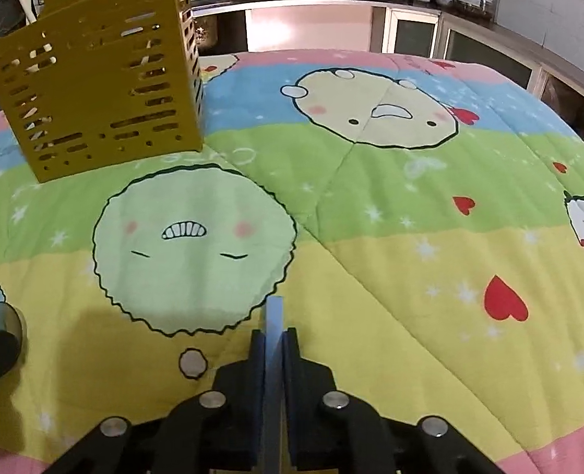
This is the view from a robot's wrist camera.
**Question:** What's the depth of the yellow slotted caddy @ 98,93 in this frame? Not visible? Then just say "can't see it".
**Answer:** 174 millimeters

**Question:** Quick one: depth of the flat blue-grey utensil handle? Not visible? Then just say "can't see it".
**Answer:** 129 millimeters

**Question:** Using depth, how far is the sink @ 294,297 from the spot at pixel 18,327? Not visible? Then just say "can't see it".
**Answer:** can't see it

